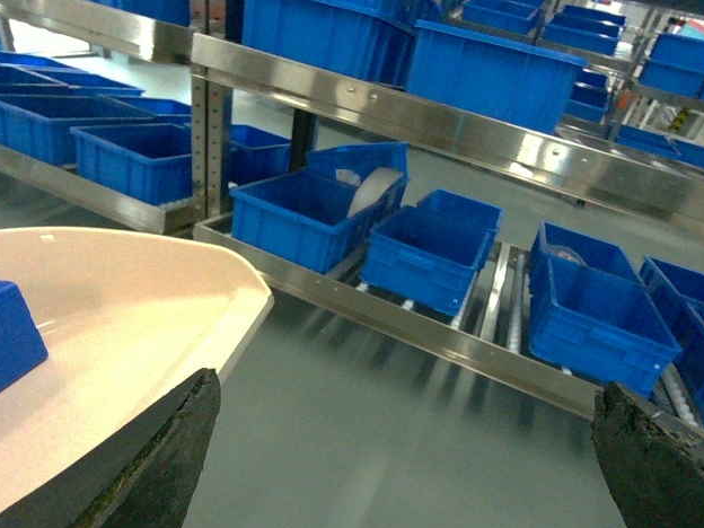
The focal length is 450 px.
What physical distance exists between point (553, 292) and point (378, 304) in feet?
1.70

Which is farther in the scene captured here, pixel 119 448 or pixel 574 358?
pixel 574 358

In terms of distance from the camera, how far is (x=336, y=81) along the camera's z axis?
1.02 m

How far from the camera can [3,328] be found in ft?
0.76

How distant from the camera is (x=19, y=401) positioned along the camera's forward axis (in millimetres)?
231

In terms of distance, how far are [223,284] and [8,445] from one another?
0.13 meters

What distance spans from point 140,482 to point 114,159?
1.66m

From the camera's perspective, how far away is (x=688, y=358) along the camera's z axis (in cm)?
137.1

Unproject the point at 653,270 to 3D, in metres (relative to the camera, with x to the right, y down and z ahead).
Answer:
(1.253, 0.026, 1.820)

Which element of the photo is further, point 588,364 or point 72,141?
point 72,141

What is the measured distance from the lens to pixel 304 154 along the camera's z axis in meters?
1.83

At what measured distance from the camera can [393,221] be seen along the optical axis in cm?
156.3

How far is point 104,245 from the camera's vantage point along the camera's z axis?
11.36 inches

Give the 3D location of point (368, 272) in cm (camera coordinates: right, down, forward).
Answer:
(5.2, 2.7, 140.0)

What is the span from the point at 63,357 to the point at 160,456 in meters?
0.22

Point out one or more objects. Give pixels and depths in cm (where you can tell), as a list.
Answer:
- ribbed plastic crates (429,253)
- shiny steel shelf rail (446,330): 125.7 cm

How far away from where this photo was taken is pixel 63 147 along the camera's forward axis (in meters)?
1.62

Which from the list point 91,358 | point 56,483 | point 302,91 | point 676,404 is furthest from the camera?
point 676,404
